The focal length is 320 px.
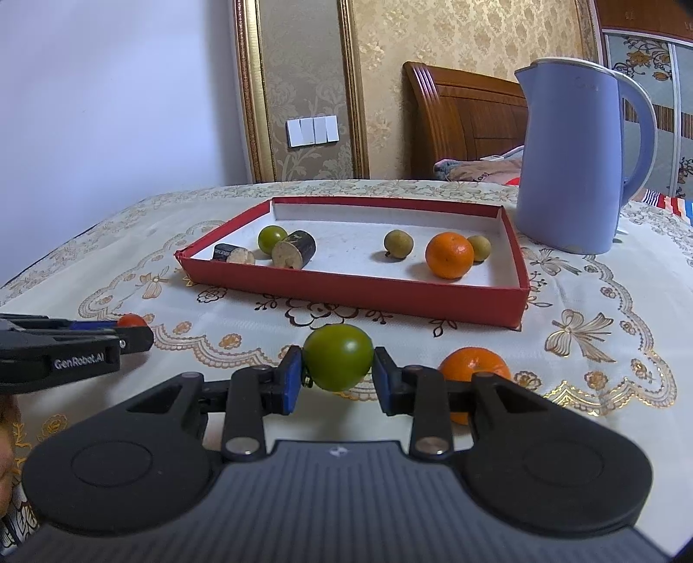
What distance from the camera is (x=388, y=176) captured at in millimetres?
1241

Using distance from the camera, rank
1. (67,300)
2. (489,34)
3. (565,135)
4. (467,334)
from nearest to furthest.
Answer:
(467,334) < (565,135) < (67,300) < (489,34)

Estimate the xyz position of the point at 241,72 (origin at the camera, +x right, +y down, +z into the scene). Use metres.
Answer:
(-0.294, -0.616, 0.816)

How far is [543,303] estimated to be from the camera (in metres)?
0.238

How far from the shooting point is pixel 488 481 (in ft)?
0.141

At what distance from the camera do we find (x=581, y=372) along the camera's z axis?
166mm

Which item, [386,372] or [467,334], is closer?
[386,372]

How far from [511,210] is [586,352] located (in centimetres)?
32.2

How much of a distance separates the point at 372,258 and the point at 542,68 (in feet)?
1.033

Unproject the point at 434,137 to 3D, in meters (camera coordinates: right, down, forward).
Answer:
(0.371, -0.521, 1.117)

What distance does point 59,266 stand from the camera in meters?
0.431

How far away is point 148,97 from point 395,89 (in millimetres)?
911

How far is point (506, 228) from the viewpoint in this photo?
31.8 centimetres

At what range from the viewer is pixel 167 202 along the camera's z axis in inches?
27.61

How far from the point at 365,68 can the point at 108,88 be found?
91.2 centimetres

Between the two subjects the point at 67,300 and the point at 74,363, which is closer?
the point at 74,363

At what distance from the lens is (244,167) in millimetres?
1040
